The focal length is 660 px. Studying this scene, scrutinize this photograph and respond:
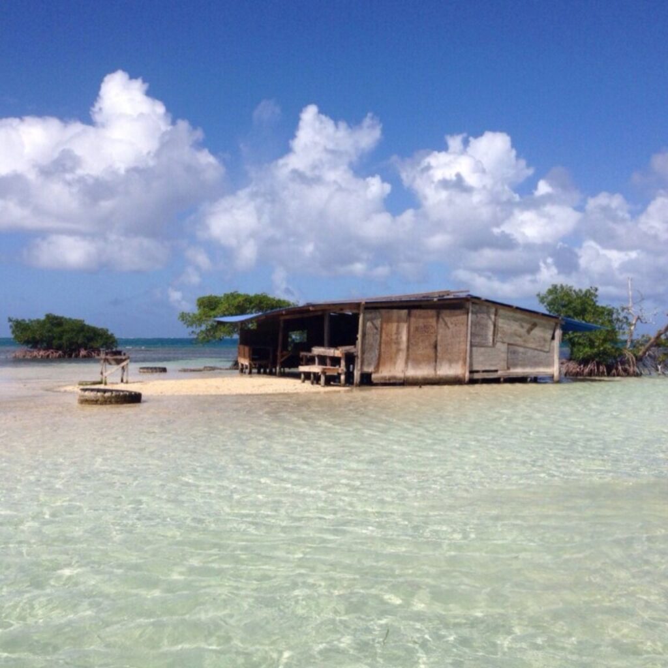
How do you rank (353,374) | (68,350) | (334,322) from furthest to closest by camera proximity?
(68,350), (334,322), (353,374)

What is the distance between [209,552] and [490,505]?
2.69 meters

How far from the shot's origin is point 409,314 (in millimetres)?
19906

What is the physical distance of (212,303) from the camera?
101ft

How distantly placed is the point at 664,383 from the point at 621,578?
2016 centimetres

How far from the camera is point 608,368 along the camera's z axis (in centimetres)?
2600

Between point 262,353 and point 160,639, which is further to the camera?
point 262,353

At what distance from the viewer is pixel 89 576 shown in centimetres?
449

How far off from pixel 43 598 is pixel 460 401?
41.0 feet

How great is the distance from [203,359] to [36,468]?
38.4 m

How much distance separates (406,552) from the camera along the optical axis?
4.90 meters

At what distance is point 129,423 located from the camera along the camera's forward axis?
38.5 ft

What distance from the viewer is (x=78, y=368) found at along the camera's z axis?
32938mm

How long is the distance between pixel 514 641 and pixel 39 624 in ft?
8.81

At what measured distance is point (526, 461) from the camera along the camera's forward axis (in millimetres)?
8258

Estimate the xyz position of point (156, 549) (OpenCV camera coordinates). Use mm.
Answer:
(-1351, 1639, 5020)

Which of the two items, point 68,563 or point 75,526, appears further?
point 75,526

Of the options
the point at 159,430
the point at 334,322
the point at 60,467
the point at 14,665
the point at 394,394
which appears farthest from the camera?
the point at 334,322

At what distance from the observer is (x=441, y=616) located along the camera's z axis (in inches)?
153

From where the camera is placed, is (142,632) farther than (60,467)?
No

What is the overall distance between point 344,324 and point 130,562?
70.4 feet

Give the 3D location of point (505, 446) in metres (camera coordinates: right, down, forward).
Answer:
(2.42, 1.59, 9.34)

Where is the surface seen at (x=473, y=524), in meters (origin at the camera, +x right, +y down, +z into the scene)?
(1.19, 1.62, 5.60)
